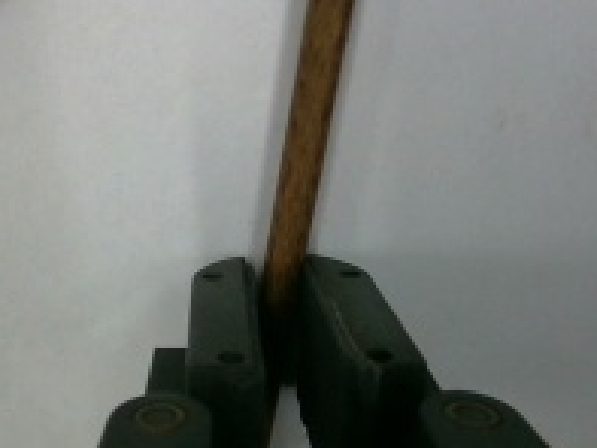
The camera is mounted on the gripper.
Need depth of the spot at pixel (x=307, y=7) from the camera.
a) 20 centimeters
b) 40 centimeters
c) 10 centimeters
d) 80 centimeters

c

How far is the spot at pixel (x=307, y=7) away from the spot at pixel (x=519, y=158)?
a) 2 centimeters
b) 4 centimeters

b

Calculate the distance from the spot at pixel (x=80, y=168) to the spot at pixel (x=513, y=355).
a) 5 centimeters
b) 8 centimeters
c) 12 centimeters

b

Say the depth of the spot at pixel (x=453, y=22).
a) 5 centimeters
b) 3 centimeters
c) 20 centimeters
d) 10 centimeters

d

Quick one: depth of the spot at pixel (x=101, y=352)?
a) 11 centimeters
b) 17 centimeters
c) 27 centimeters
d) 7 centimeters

a

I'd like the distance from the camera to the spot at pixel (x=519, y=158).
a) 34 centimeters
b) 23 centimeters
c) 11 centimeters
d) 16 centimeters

c

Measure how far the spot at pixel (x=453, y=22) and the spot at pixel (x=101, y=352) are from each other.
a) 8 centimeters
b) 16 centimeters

a

